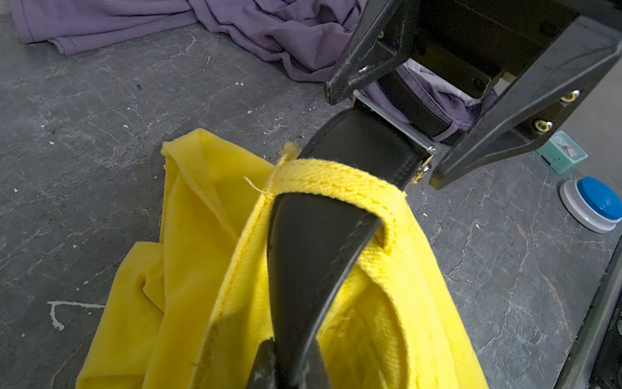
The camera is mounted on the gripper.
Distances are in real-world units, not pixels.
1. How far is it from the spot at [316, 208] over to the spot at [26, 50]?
47.1 centimetres
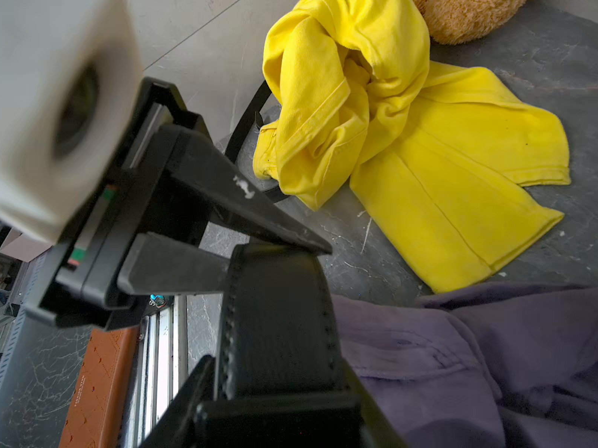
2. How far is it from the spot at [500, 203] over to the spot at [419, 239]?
9.2 centimetres
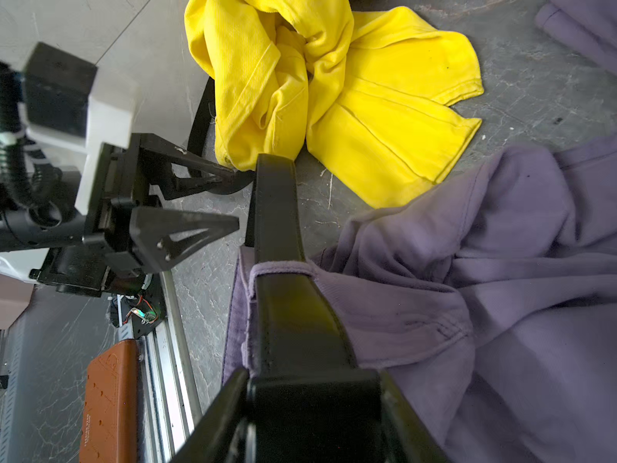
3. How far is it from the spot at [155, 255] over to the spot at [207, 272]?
22.7 centimetres
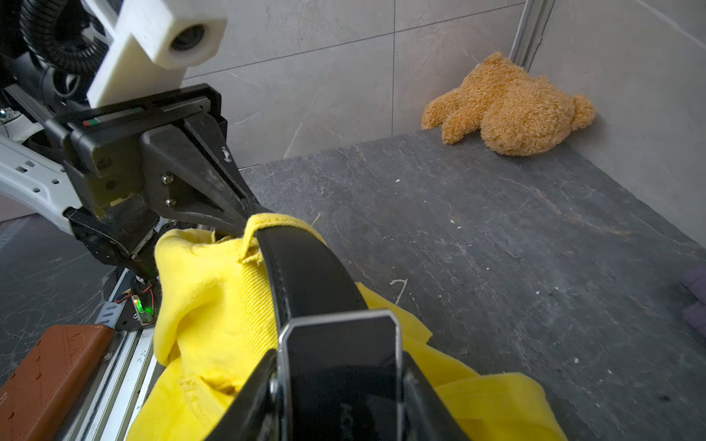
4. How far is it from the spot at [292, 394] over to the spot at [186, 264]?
11.0 centimetres
